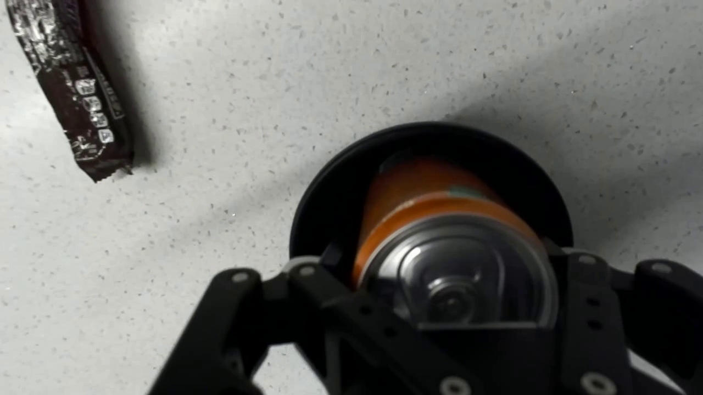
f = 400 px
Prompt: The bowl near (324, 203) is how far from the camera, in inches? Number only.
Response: 7.4

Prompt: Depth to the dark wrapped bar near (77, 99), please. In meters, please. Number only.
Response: 0.202

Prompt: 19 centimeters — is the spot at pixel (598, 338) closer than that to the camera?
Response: Yes

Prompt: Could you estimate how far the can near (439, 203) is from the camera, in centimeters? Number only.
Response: 12.0

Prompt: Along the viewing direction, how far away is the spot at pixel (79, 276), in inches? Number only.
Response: 10.5

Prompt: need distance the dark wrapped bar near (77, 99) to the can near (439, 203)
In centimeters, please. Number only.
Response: 19.0

